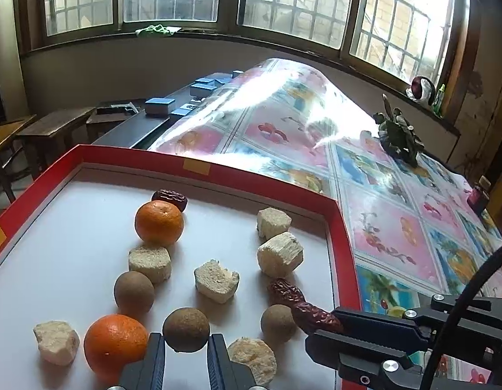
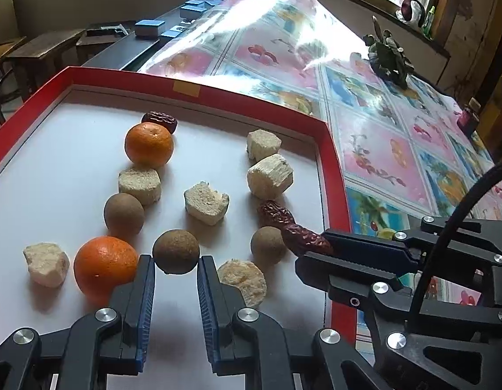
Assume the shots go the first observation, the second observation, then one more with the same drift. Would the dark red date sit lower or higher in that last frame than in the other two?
higher

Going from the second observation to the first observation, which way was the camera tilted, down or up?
up

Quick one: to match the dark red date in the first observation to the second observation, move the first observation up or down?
up

